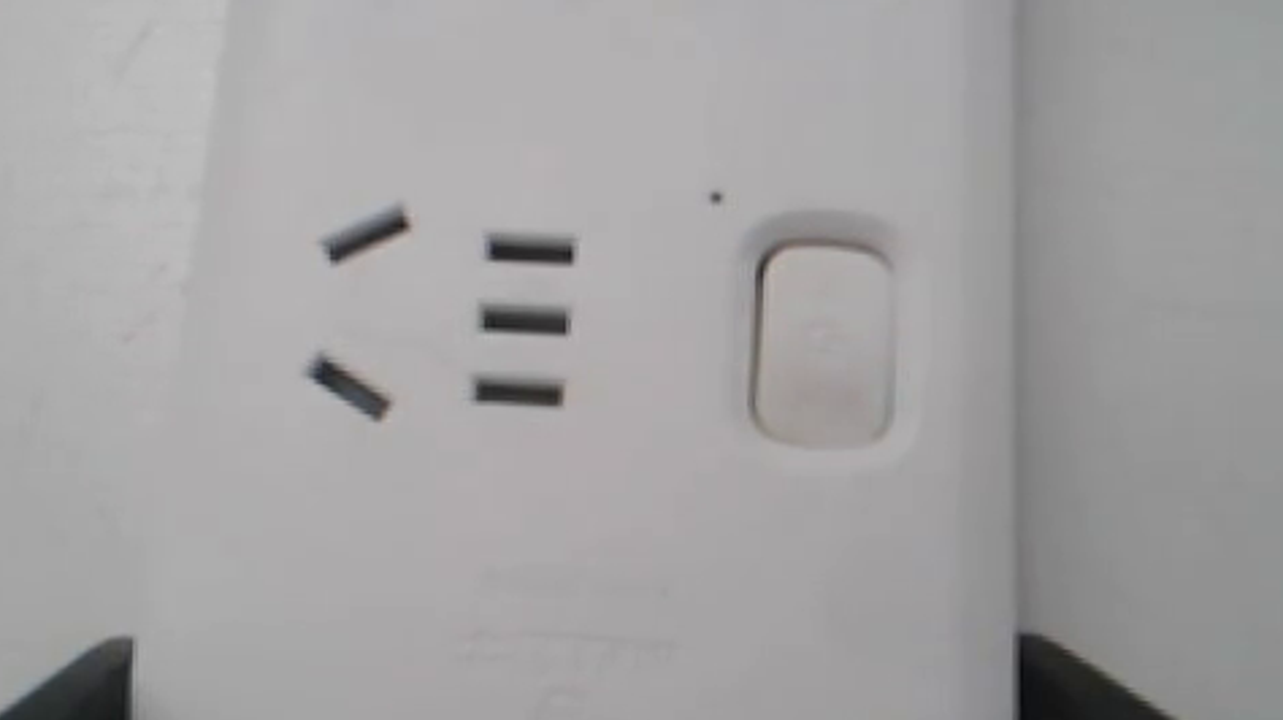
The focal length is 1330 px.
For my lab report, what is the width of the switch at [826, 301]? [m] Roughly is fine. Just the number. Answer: 0.01
